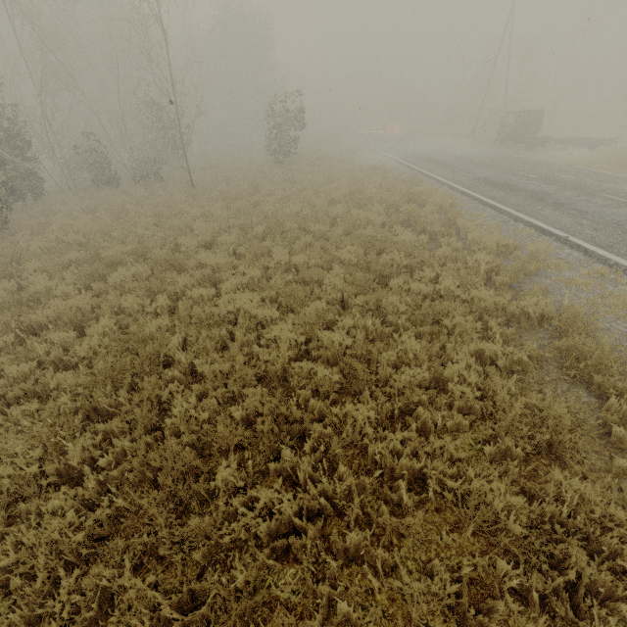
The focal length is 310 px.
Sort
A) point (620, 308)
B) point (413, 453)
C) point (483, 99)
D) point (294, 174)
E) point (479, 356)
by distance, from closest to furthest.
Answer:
point (413, 453) < point (479, 356) < point (620, 308) < point (294, 174) < point (483, 99)

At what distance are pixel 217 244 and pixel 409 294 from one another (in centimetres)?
674

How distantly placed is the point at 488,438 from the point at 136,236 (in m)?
11.7

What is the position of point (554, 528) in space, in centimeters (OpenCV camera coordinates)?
(240, 213, 311)

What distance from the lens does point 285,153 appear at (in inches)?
895

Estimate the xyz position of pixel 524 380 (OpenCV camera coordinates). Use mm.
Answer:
(3201, 1018, 4754)

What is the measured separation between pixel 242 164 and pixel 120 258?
20.8 meters

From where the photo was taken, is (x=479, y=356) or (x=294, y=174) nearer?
(x=479, y=356)

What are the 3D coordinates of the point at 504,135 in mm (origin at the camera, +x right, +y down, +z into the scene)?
(15138, -14127, 24906)

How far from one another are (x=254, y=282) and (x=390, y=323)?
3178 millimetres

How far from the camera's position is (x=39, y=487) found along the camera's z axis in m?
3.79

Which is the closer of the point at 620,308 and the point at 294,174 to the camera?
the point at 620,308

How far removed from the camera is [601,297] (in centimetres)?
620

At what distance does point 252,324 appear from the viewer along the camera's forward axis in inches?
245

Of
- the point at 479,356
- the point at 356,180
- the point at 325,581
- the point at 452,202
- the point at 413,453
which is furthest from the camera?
the point at 356,180

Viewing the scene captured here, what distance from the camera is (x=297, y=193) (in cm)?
1552

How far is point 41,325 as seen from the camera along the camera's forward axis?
664 centimetres

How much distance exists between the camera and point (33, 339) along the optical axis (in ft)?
20.5

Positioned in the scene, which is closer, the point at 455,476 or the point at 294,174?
the point at 455,476

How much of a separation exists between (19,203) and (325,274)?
812 inches
